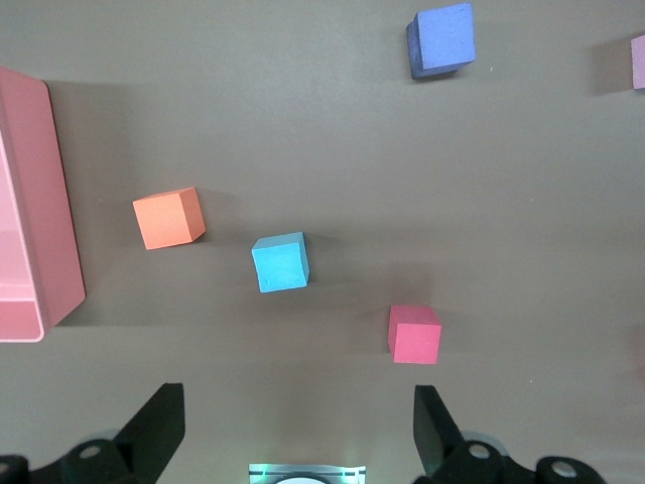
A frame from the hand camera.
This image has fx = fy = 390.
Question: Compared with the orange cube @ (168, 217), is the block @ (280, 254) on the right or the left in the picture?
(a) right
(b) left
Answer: a

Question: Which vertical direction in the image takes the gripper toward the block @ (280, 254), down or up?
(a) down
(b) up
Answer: b

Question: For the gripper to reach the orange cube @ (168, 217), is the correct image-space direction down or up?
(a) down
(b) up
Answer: b

